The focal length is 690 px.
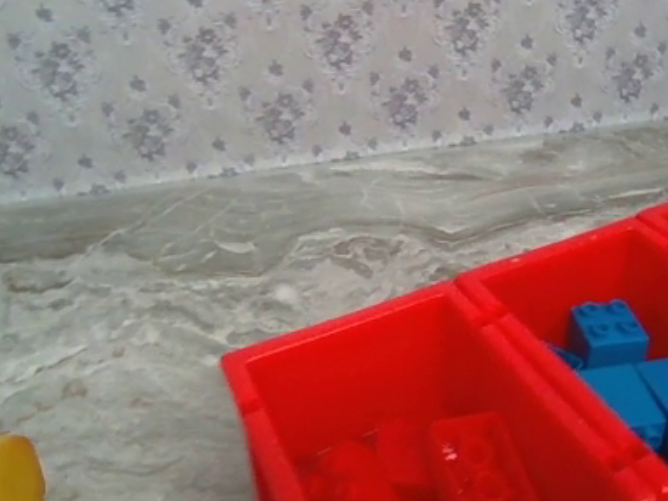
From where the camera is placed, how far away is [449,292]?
0.334m

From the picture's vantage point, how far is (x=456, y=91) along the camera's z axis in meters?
0.628

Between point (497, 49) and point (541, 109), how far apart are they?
80 millimetres

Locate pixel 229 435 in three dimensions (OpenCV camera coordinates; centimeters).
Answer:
(-5.5, 9.8, 37.3)

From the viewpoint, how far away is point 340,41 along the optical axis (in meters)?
0.585

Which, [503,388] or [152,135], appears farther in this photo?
[152,135]

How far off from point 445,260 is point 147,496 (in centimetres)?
24.8

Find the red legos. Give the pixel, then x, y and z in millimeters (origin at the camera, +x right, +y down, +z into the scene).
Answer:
(477, 496), at (57, 97, 272)

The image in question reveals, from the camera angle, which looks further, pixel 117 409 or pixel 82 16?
pixel 82 16

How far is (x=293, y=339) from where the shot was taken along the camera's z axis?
1.027 ft

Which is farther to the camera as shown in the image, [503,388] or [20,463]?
[503,388]

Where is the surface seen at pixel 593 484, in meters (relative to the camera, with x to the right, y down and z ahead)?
(0.098, 0.088, 0.257)

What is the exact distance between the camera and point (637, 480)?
0.791ft

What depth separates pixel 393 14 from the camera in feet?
1.899

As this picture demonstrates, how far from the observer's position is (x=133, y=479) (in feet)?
1.163

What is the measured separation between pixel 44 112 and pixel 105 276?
0.578ft

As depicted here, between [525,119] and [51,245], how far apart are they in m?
0.438

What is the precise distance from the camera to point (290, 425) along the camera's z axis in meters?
0.334
